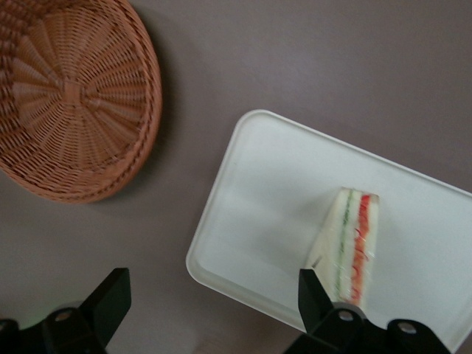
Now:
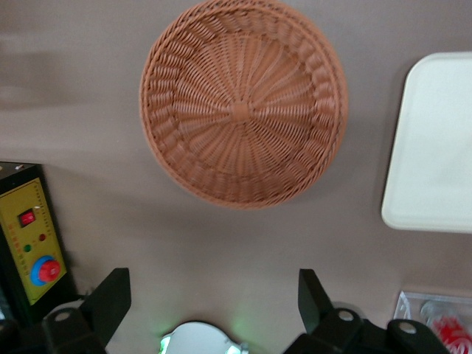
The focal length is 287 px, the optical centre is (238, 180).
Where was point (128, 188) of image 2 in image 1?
out of view
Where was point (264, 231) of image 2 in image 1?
[72, 234]
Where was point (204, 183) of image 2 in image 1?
[11, 152]
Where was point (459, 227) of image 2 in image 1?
[259, 305]
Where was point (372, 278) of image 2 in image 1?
[167, 330]
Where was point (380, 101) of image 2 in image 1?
[212, 139]
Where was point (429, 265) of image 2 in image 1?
[225, 337]
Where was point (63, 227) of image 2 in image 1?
out of view
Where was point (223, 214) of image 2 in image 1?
[37, 198]
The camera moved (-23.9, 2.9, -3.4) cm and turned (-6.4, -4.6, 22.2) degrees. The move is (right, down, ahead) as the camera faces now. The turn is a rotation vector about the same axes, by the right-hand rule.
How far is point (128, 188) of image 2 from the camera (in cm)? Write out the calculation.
Same point in image 1: out of view, so can't triangulate
Estimated depth ≈ 54.1 cm
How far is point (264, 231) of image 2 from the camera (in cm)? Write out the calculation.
Same point in image 1: (72, 234)
Lens distortion: small
With the camera's turn undone = (72, 234) rotated by (6.4, 4.6, -22.2) degrees = (129, 251)
Parallax in x = 129 − 264 = -135 px
Pixels from centre = 129 − 238 = -109 px
Depth = (focal length × move right − pixels from centre × move ahead) / parallax = (287 × (-23.9) − (-109) × (-3.4)) / (-135) = (-6859.3 − 370.6) / (-135) = -7229.9 / (-135) = 53.6 cm
